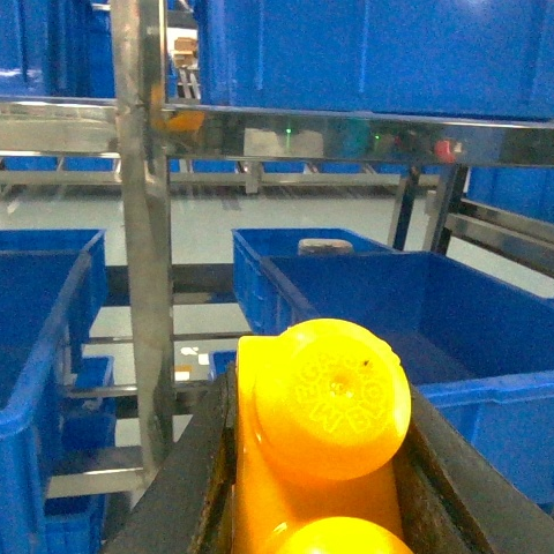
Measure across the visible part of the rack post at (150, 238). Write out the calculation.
Real span ≈ 4.0 cm
Edges: (126, 240), (170, 238)
Apparent span = √((170 − 126)² + (240 − 238)²) = 44 px
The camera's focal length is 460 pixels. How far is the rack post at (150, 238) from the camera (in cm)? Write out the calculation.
Distance from the camera = focal length × real span / apparent span = 460 × 4.0 / 44 = 41.8 cm
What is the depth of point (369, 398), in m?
0.07
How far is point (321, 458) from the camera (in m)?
0.07
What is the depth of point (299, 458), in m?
0.07
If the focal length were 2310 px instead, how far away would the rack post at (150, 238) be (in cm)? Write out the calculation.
Distance from the camera = focal length × real span / apparent span = 2310 × 4.0 / 44 = 210.0 cm
